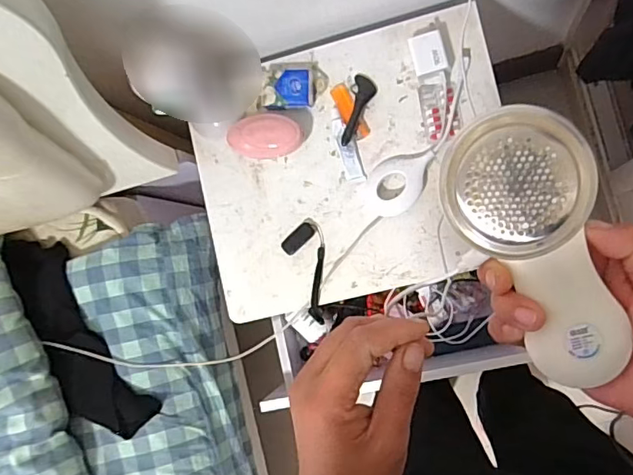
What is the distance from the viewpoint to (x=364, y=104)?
76.4cm

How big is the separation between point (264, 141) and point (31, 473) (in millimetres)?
583

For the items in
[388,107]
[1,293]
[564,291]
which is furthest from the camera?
[1,293]

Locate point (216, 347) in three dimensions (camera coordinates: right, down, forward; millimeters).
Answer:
(-163, 184, 907)

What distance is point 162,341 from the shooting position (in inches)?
33.66

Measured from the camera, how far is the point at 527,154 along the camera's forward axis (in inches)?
8.26

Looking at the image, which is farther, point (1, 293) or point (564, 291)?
point (1, 293)

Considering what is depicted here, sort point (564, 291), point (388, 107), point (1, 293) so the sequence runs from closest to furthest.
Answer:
1. point (564, 291)
2. point (388, 107)
3. point (1, 293)

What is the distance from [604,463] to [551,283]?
36.4 centimetres

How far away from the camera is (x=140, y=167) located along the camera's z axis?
784 mm

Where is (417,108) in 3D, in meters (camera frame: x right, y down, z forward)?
(0.149, -0.188, 0.755)

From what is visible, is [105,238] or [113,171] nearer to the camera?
[113,171]

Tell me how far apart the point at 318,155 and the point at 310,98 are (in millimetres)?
85

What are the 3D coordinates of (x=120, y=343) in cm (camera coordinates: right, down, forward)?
(-29.7, 16.4, 85.6)

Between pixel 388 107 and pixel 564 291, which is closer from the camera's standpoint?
pixel 564 291

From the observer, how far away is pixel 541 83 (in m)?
1.093

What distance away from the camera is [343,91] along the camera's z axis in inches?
30.72

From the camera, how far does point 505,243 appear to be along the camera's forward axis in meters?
0.220

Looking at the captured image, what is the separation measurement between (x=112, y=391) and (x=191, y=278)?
203mm

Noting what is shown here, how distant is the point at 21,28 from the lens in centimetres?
50.2

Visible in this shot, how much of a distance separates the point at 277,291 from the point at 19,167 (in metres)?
0.355

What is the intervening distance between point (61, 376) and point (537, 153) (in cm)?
84.2

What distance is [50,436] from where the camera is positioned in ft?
2.685
